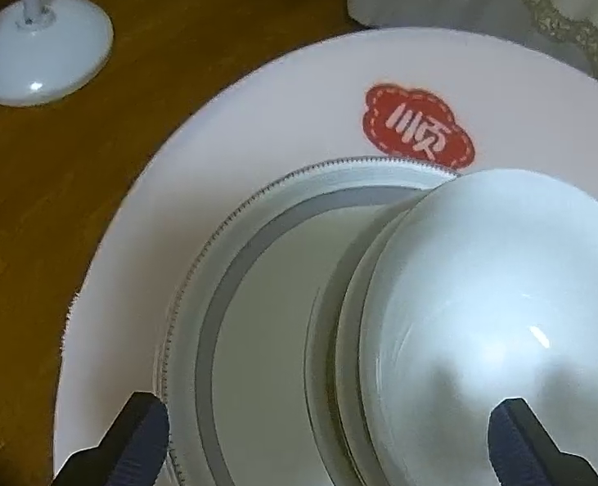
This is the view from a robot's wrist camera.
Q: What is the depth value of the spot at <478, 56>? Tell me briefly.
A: Roughly 42.5cm from the viewpoint.
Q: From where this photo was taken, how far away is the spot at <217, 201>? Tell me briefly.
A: It's 28.7cm away.
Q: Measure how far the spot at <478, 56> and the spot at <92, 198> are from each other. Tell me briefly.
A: 85.5cm or so.
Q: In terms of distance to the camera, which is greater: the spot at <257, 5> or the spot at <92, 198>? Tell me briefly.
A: Farther: the spot at <257, 5>
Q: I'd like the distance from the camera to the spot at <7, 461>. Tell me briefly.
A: I'd estimate 78.5cm.
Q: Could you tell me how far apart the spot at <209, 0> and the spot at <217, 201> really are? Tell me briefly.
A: I get 128.2cm.
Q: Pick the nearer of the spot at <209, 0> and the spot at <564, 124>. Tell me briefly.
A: The spot at <564, 124> is nearer the lens.
